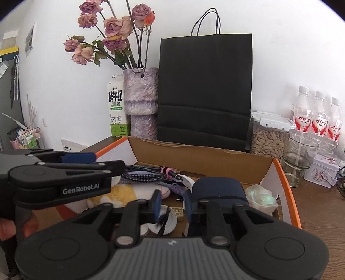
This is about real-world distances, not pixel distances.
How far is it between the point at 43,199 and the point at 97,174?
49 mm

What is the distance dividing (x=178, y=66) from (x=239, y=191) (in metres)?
0.34

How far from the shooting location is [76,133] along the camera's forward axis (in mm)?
897

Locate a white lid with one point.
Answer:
(170,222)

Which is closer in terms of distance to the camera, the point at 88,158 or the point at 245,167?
the point at 88,158

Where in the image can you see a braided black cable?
(142, 173)

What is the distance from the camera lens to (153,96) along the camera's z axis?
453mm

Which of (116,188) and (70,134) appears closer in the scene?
(116,188)

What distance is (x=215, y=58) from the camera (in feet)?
1.05

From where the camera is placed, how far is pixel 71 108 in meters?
0.83

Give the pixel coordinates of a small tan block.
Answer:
[177, 213]

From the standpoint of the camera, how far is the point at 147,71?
0.41 m

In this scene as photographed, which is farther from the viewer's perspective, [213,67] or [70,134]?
[70,134]

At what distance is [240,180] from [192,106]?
0.22m

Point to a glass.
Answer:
(299, 159)

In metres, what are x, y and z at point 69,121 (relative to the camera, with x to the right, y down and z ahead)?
(-0.701, -0.226, 0.898)

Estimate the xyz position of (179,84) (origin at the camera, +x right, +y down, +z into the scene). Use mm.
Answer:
(17, -187, 390)

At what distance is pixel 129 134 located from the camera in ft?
1.90

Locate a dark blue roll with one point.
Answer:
(218,190)

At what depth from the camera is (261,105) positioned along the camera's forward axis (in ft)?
1.34

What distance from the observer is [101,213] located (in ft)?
0.25

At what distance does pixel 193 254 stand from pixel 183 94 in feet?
1.31
